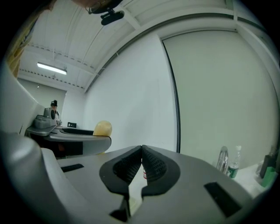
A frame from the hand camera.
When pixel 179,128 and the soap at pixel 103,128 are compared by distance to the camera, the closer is the soap at pixel 103,128.
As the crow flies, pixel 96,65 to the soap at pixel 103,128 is 277.3 centimetres.
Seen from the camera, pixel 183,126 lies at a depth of 51.6 centimetres.
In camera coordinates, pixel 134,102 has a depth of 66.3 centimetres.
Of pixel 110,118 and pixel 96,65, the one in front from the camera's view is pixel 110,118.
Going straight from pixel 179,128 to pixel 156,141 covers 25.0 centimetres.
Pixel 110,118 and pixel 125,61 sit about 101.6 centimetres from each other.
